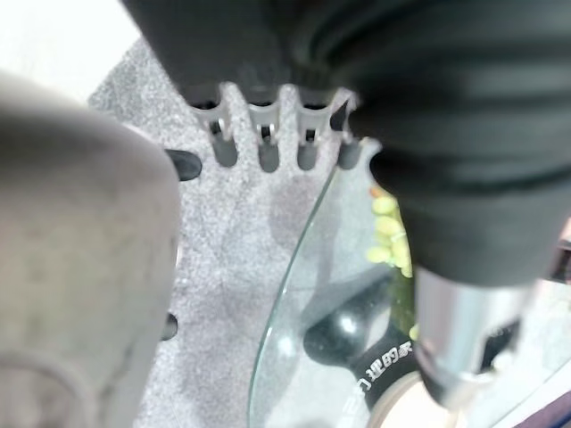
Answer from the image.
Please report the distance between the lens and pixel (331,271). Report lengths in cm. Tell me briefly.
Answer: Looking through the camera, pixel (331,271) is about 36.7 cm away.
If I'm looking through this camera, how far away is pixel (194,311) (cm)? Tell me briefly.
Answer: The estimated depth of pixel (194,311) from the camera is 69.4 cm.
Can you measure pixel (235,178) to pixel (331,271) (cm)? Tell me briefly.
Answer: From pixel (235,178) to pixel (331,271) it is 40.2 cm.
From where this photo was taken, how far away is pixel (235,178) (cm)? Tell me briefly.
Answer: Pixel (235,178) sits 67.4 cm from the camera.
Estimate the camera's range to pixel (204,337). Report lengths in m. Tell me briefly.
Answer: The estimated depth of pixel (204,337) from the camera is 0.717 m.
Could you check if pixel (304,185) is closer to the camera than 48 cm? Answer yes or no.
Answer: No.
